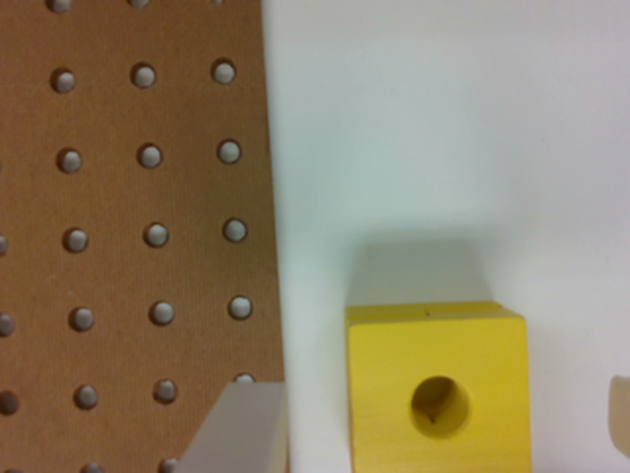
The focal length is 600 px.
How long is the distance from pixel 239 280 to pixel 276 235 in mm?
19

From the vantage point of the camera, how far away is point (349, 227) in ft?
0.65

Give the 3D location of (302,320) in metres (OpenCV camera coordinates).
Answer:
(-0.005, 0.028, 0.198)

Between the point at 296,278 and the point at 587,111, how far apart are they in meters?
0.11

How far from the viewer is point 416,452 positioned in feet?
0.56

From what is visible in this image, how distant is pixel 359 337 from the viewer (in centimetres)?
16.9

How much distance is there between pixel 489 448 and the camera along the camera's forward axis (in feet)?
0.56

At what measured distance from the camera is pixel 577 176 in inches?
7.76

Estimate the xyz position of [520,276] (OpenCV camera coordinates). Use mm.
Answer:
(67, 14, 198)

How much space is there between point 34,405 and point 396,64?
160mm

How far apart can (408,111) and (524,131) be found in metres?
0.04

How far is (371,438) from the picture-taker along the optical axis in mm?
169

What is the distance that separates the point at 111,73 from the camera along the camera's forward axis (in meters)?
0.19

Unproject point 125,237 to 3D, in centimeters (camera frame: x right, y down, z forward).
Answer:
(-6.1, 0.1, 19.4)

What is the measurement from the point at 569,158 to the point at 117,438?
171 mm

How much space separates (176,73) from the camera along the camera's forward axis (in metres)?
0.19

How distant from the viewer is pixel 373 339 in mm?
169

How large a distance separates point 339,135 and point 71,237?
0.09 meters
